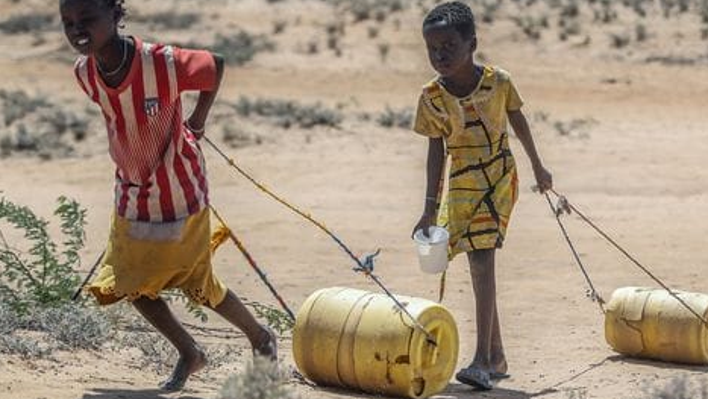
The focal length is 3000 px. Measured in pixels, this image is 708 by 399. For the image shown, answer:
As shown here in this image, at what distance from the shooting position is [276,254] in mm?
23910

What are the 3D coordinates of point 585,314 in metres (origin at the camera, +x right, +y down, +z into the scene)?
(1.52, 0.76, 19.66)

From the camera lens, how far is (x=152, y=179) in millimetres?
12037

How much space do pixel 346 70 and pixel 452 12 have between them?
124 feet

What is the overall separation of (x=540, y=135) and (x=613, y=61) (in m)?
15.3

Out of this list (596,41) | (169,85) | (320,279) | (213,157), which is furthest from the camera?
(596,41)

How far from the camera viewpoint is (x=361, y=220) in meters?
27.0

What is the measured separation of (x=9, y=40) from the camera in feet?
187

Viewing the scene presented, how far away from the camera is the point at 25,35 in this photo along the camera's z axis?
189 ft

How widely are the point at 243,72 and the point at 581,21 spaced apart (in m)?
10.5

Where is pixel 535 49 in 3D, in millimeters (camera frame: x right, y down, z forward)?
(3353, -2766, 55238)

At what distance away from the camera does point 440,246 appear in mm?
13724

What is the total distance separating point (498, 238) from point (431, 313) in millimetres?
1460

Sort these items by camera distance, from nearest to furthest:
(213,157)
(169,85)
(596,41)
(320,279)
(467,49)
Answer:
1. (169,85)
2. (467,49)
3. (320,279)
4. (213,157)
5. (596,41)

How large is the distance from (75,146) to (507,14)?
2805cm

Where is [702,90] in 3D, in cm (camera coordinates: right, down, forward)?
(546, -171, 4691)

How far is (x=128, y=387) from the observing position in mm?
13043

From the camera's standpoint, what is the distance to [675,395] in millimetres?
8867

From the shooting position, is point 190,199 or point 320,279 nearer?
point 190,199

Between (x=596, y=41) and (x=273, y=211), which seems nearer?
(x=273, y=211)

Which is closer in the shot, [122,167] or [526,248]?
[122,167]

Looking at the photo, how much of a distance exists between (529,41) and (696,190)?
26139 mm

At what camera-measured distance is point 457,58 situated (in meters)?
13.9
